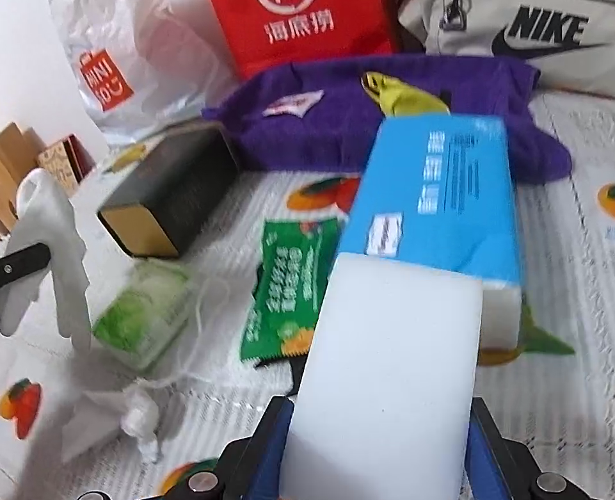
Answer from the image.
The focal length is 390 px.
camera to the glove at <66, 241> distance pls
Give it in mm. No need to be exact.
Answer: ~244 millimetres
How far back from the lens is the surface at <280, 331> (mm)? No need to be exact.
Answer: ~213 millimetres
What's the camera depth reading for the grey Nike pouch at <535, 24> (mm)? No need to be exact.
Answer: ~333 millimetres
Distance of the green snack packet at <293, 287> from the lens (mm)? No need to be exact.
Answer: ~239 millimetres
